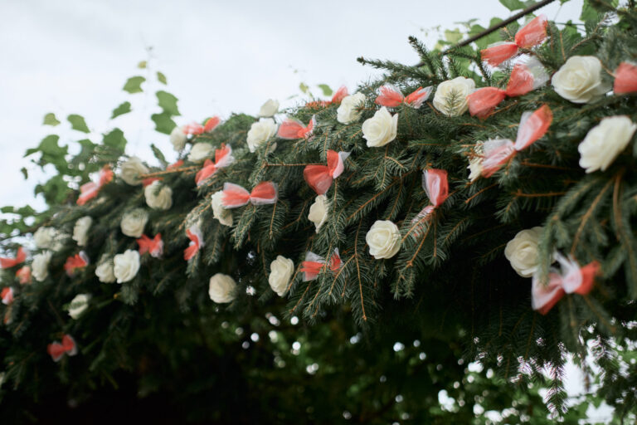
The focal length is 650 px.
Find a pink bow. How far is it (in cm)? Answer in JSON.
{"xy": [522, 141], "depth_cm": 79.7}
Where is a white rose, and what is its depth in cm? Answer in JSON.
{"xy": [580, 80], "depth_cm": 81.2}
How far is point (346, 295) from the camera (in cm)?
95.0
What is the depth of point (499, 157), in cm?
81.7
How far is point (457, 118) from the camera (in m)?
0.927
